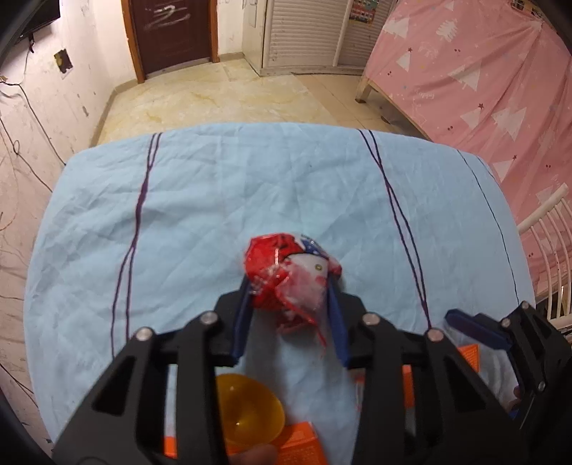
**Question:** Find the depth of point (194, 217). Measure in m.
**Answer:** Around 0.139 m

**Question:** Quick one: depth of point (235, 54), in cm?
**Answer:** Around 178.8 cm

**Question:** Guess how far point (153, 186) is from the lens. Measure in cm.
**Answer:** Around 14.6 cm

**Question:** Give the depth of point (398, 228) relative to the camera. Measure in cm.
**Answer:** Around 15.6 cm

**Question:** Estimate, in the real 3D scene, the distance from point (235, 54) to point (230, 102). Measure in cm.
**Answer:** Around 102.6 cm

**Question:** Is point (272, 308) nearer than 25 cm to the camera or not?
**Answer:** Yes

